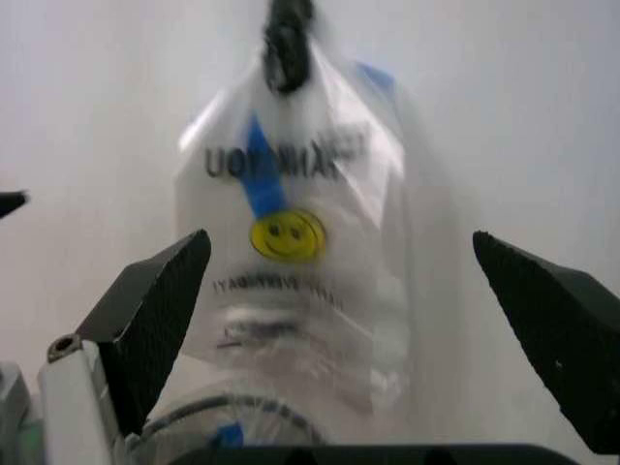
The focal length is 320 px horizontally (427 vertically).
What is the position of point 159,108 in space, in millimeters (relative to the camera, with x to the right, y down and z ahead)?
(-239, -154, 510)

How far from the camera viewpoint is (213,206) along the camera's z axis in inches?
17.51

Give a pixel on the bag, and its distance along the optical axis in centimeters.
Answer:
(291, 242), 46.3 centimeters

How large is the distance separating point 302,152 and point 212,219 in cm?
14.6

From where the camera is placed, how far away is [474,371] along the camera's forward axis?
0.443 metres

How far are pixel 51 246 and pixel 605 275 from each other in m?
0.919

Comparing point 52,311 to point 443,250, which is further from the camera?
point 52,311

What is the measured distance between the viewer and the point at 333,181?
0.401m

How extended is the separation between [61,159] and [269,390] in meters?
0.504

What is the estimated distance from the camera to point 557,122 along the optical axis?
369mm

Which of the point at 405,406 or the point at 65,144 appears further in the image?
the point at 65,144

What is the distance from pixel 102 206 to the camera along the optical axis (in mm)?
579

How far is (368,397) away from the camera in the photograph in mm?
399

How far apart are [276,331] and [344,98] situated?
27.5 centimetres

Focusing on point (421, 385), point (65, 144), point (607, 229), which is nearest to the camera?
point (607, 229)

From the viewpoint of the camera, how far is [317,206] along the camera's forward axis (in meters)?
0.430

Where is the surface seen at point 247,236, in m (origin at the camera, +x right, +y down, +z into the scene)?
(-0.087, 0.002, 0.467)

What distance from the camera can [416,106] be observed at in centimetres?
40.8
